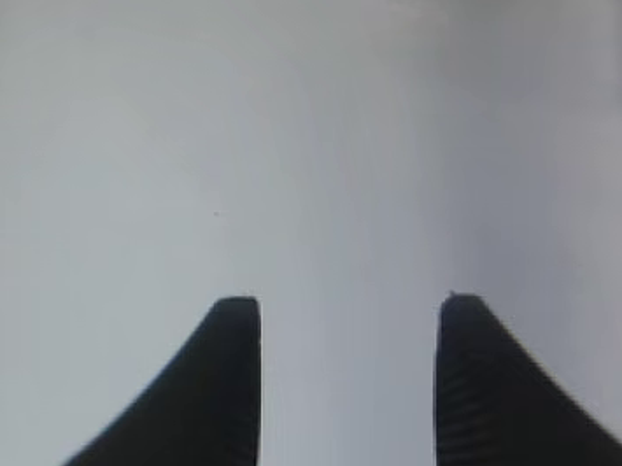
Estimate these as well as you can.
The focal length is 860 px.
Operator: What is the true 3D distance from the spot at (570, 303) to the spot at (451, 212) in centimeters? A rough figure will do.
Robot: 7 centimetres.
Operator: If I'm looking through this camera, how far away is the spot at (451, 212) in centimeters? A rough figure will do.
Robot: 39 centimetres.
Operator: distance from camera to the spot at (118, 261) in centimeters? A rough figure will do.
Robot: 39 centimetres.
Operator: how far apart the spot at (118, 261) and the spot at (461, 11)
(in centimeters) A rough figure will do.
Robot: 19 centimetres.
